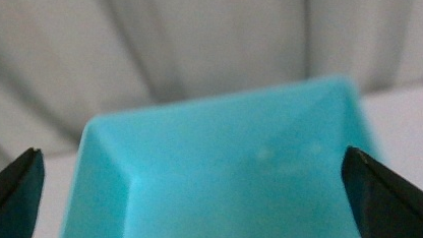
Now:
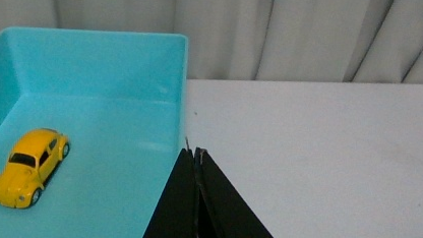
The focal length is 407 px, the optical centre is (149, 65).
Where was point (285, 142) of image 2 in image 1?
out of view
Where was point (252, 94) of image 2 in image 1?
out of view
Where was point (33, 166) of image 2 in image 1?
out of view
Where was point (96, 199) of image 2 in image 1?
out of view
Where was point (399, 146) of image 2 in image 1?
out of view
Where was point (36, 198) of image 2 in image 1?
out of view
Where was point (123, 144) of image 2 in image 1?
out of view
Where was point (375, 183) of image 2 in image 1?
out of view
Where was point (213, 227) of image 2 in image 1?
on the gripper
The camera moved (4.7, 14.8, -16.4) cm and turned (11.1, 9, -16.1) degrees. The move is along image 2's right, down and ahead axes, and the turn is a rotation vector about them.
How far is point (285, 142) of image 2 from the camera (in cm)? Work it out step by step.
Match in image 1: out of view, so can't triangulate
Depth by eye ≈ 49.6 cm
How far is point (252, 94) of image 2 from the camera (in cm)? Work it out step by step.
Match in image 1: out of view, so can't triangulate
Depth by eye ≈ 58.2 cm
